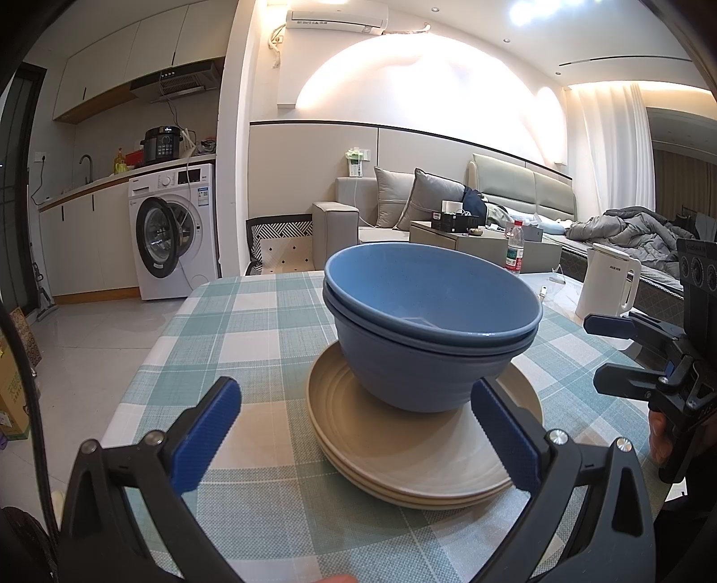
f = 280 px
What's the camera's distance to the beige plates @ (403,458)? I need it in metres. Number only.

0.166

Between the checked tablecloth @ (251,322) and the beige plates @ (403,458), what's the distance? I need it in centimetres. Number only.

30.0

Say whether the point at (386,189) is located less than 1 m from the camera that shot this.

nope

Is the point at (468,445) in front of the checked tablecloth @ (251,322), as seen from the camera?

yep

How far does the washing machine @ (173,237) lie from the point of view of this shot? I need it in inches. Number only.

47.5

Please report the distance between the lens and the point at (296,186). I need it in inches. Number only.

79.5

